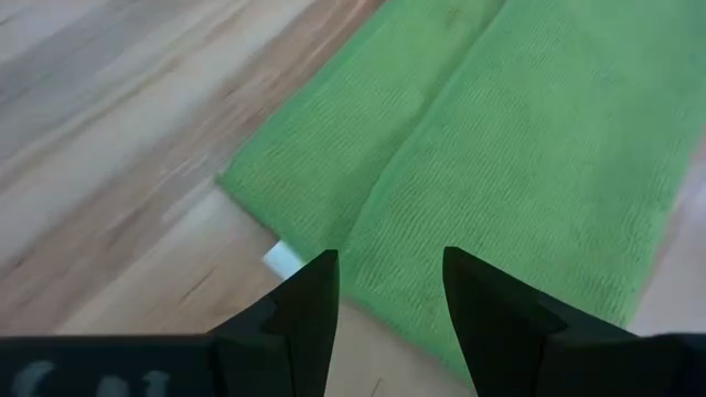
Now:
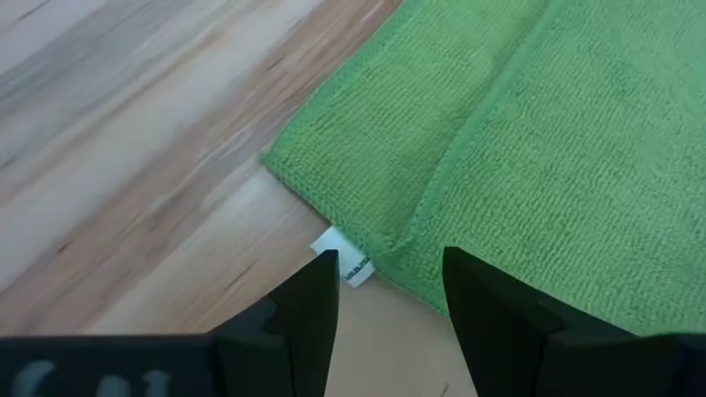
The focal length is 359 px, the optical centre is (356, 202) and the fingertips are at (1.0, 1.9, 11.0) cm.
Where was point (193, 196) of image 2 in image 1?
[154, 212]
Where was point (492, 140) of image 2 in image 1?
[421, 165]
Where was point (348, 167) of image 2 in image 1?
[296, 187]
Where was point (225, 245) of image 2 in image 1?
[184, 257]
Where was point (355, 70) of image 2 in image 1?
[305, 100]
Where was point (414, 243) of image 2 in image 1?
[353, 255]
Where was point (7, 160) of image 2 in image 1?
out of view
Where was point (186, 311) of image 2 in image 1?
[147, 317]
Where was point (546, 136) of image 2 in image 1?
[465, 162]
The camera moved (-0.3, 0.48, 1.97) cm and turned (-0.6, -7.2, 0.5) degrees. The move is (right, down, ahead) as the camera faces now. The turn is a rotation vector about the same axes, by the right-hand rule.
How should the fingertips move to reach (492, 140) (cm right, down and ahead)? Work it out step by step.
In image 1: (421, 165)
Lens distortion: small
Corrected for the turn = (421, 165) rotated by (0.6, 7.2, -0.5) degrees = (469, 159)
Disparity in x = 469 - 492 = -23 px
Pixels from centre = 469 - 356 = 113 px
Depth = (focal length × move right - pixels from centre × move ahead) / disparity = (359 × (-0.3) - 113 × 1.97) / (-23) = (-107.7 - 222.61) / (-23) = -330.31 / (-23) = 14.4 cm
Right of the camera = (x - centre x) × depth / focal length = (492 - 356) × 14.4 / 359 = 5.5 cm
Down from the camera = (y - centre y) × depth / focal length = (140 - 202) × 14.4 / 359 = -2.5 cm
Offset = (right, down, depth) - fingertips = (5.5, -2.5, 14.4) - (1.0, 1.9, 11.0) = (4.5, -4.4, 3.4) cm
Between the fingers? no
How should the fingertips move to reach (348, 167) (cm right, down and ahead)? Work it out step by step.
In image 1: (296, 187)
Lens distortion: small
Corrected for the turn = (296, 187) rotated by (0.6, 7.2, -0.5) degrees = (341, 184)
Disparity in y = 184 - 167 = 17 px
Pixels from centre = 184 - 202 = -18 px
Depth = (focal length × move down - pixels from centre × move ahead) / disparity = (359 × 0.48 - (-18) × 1.97) / 17 = (172.32 - (-35.46)) / 17 = 207.78 / 17 = 12.2 cm
Right of the camera = (x - centre x) × depth / focal length = (348 - 356) × 12.2 / 359 = -0.3 cm
Down from the camera = (y - centre y) × depth / focal length = (167 - 202) × 12.2 / 359 = -1.2 cm
Offset = (right, down, depth) - fingertips = (-0.3, -1.2, 12.2) - (1.0, 1.9, 11.0) = (-1.3, -3.1, 1.2) cm
Between the fingers? no
